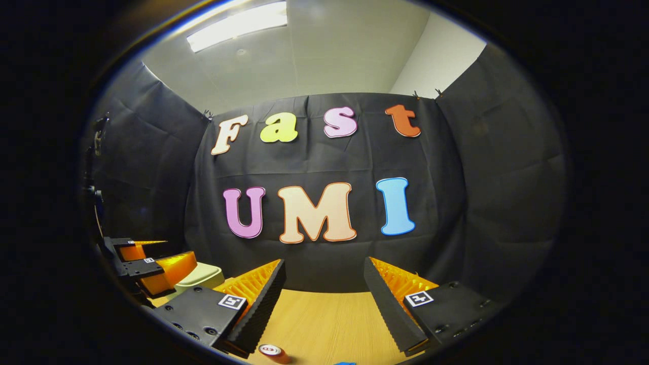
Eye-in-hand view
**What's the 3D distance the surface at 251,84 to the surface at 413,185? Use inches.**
97.5 inches

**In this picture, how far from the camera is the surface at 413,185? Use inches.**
29.0 inches

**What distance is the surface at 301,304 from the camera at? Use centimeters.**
55.7 centimeters

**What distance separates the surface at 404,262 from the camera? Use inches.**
25.5 inches

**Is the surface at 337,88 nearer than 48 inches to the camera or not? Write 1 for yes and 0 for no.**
0

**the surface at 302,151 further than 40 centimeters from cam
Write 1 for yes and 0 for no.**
1

